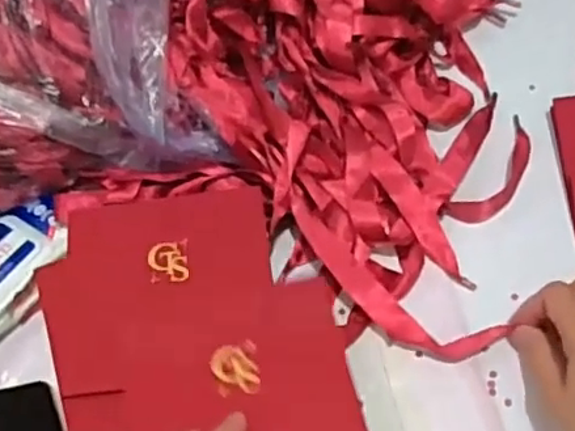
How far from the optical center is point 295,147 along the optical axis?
0.52 m

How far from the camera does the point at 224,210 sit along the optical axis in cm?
52.5

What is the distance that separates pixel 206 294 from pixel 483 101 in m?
0.27

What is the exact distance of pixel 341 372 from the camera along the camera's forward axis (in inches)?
17.92

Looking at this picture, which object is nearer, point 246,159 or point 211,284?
point 211,284

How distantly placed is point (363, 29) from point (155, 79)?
18.1 centimetres

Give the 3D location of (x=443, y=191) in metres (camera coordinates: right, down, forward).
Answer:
(0.116, -0.017, 0.541)

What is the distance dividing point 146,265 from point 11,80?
15.7cm

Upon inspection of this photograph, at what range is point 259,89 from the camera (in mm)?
569

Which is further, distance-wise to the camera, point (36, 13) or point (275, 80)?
point (275, 80)

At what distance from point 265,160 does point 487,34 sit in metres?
0.24

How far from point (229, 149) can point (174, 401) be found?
191 mm

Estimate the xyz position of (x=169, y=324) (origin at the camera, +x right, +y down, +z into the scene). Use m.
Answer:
(-0.077, 0.071, 0.475)

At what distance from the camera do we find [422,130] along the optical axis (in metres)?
0.56

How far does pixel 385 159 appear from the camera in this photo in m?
0.54

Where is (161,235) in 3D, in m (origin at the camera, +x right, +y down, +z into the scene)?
(-0.088, 0.014, 0.515)

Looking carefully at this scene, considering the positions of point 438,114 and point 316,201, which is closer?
point 316,201

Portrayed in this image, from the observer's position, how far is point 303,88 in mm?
580

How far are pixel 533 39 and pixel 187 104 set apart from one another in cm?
30.4

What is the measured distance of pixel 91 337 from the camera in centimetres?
47.2

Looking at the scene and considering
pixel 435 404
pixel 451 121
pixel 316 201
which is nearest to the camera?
pixel 435 404

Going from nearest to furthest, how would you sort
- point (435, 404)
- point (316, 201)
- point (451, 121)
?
point (435, 404) < point (316, 201) < point (451, 121)

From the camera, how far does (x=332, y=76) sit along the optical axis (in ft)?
1.89
